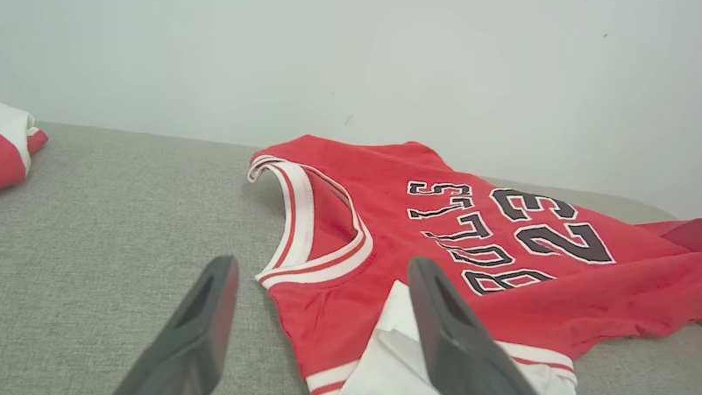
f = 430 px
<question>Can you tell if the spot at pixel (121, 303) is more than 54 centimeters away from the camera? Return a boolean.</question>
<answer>false</answer>
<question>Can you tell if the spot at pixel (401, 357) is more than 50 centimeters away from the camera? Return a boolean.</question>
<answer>false</answer>
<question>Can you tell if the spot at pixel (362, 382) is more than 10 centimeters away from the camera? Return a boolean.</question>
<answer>true</answer>
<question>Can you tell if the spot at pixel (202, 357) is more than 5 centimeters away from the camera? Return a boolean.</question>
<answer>true</answer>
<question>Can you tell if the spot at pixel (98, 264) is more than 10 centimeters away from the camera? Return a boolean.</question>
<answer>true</answer>
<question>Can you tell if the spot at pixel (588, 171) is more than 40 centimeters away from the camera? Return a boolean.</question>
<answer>true</answer>
